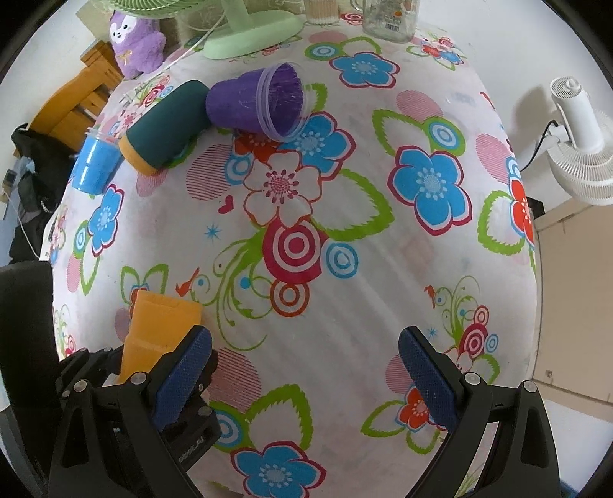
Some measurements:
1. camera to the surface at (300, 274) distance pls
1. 7.1 in
2. 20.0 in
3. 11.9 in
4. 33.4 in
1
2. Range to the surface at (259, 217)?
1. 15.1 in
2. 10.7 in
3. 7.6 in
3
3. Report the depth value at the surface at (252, 99).
1. 11.4 in
2. 5.8 in
2
4. Estimate how far from the lens the surface at (223, 424) is.
1. 22.4 in
2. 6.6 in
3. 12.2 in
2
5. Estimate depth: the surface at (436, 444).
1. 5.5 in
2. 3.7 in
1
